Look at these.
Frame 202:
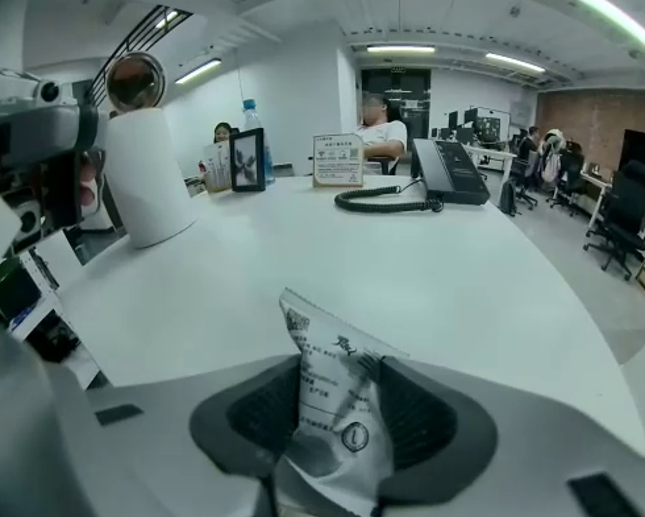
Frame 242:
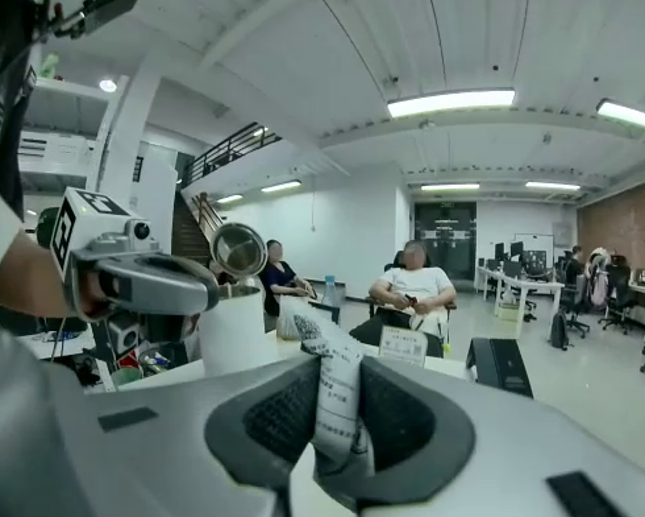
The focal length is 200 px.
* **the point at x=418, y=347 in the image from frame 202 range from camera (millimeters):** 107
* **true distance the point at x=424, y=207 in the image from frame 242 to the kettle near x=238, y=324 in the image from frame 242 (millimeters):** 5661
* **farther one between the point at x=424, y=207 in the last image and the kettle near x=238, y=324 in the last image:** point at x=424, y=207 in the last image
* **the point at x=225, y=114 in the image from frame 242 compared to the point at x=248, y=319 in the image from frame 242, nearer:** point at x=248, y=319 in the image from frame 242
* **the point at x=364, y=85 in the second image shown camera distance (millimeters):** 1778
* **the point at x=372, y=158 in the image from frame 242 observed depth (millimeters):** 3590
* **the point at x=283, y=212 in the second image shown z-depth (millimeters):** 5104
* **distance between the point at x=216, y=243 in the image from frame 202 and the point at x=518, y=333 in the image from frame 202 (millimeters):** 343
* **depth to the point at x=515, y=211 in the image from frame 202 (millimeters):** 1931
